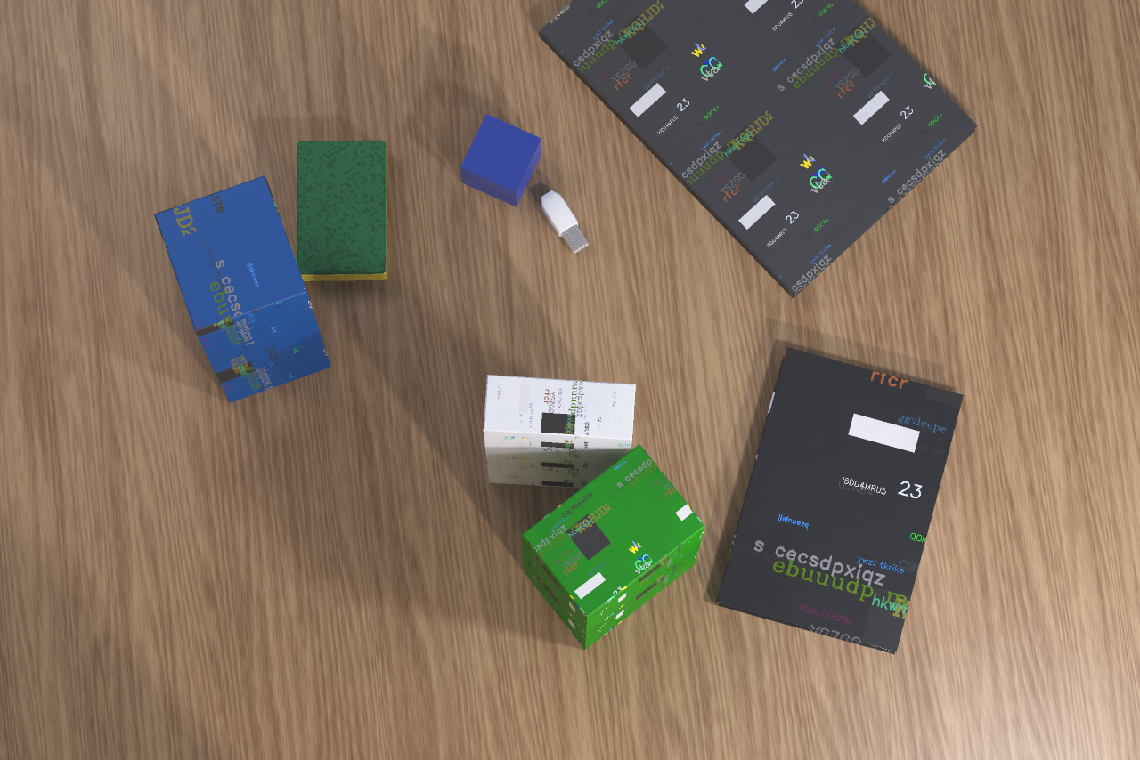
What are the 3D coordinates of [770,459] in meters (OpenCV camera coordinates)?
(0.130, 0.052, 2.202)

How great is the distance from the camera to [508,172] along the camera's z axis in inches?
87.15

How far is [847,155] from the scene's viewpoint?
2244 mm

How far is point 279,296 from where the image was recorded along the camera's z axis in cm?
201.3

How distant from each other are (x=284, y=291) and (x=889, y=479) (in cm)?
43.6

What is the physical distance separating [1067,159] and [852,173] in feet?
0.477

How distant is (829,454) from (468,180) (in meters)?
0.298

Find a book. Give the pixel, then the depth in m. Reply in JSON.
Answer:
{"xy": [768, 114], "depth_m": 2.250}

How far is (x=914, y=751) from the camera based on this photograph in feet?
7.147

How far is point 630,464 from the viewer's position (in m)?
2.055

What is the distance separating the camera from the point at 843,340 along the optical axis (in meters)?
2.233

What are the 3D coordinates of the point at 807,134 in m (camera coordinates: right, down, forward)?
(0.157, -0.163, 2.247)

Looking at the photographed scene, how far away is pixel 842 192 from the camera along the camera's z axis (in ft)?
7.346

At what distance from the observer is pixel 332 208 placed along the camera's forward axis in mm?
2223

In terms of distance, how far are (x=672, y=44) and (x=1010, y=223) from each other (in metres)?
0.254
